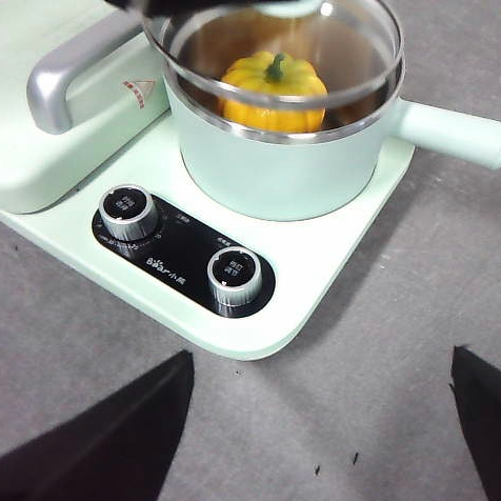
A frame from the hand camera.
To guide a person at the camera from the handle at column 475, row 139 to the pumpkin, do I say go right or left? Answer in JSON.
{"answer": "left"}
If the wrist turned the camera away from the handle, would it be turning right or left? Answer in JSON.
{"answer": "left"}
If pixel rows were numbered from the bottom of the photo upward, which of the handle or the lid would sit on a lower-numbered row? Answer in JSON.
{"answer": "the handle"}
